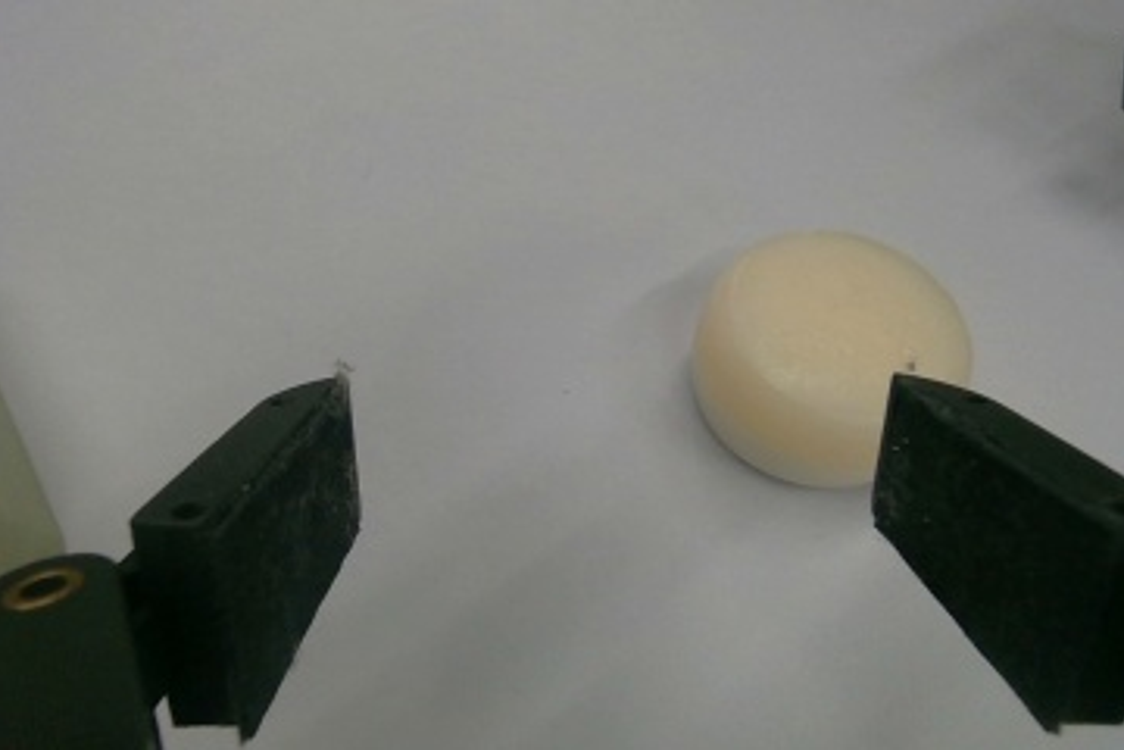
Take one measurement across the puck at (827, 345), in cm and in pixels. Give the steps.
Actual span ≈ 6.7 cm
Edges: (727, 446), (912, 261)
Span in pixels = sqrt((912 - 727)^2 + (446 - 261)^2) = 262 px
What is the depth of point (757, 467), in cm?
17.4
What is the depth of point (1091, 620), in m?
0.064
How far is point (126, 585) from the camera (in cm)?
6.4
